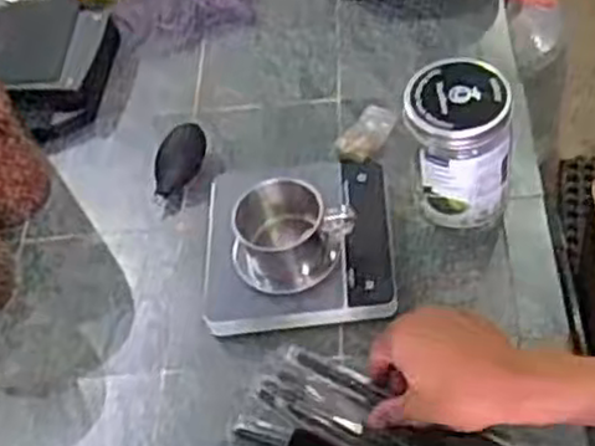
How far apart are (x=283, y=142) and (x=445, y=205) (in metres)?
0.197

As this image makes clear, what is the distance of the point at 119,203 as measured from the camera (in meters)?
0.877

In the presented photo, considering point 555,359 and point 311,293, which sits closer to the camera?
point 555,359

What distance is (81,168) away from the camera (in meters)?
0.910

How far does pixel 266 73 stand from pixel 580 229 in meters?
0.579

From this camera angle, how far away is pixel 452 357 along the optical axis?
1.961 feet

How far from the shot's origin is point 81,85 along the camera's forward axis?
94.0 centimetres

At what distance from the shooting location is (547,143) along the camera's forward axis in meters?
2.006

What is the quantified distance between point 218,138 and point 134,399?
275 mm

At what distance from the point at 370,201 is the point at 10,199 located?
0.329 meters

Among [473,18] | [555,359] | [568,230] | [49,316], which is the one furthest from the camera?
[568,230]

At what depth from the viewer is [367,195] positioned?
0.800 meters

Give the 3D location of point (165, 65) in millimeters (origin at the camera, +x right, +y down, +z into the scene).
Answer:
(-141, -174, 987)

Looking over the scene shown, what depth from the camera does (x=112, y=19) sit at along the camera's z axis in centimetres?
98.3

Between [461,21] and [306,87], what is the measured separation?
18.8cm

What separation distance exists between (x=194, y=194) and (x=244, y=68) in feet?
0.571

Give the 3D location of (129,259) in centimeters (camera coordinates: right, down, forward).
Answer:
(-15.0, 3.3, 83.0)

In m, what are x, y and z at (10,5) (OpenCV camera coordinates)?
(-0.309, -0.239, 1.007)

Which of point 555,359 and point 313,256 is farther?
point 313,256

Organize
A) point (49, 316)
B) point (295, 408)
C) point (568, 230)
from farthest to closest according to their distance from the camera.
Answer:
point (568, 230) > point (49, 316) > point (295, 408)

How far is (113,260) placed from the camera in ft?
2.735

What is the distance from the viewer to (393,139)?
2.793ft
